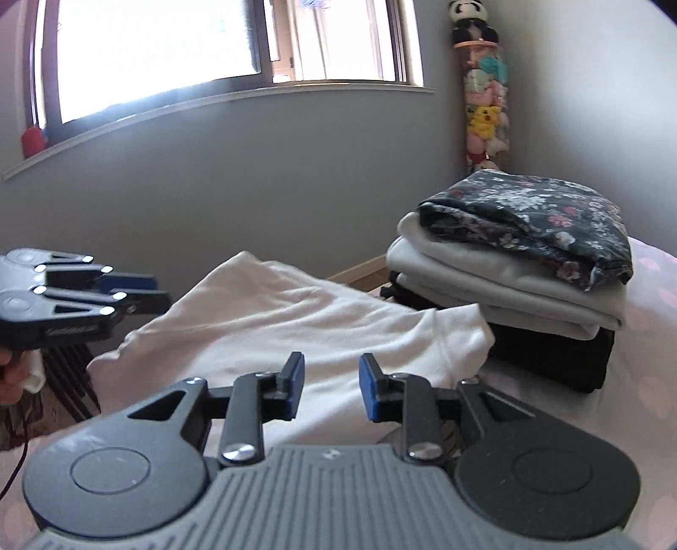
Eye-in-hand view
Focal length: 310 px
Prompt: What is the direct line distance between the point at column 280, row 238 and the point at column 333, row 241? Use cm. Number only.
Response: 25.7

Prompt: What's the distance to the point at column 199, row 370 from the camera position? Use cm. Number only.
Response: 22.2

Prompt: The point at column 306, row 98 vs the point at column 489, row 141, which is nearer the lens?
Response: point at column 306, row 98

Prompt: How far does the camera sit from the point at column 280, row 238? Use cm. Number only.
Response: 123.5

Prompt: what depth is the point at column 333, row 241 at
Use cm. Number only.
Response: 138.7

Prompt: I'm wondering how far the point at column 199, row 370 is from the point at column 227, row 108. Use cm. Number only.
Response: 99.7

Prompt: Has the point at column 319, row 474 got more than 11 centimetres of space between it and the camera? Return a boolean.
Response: false

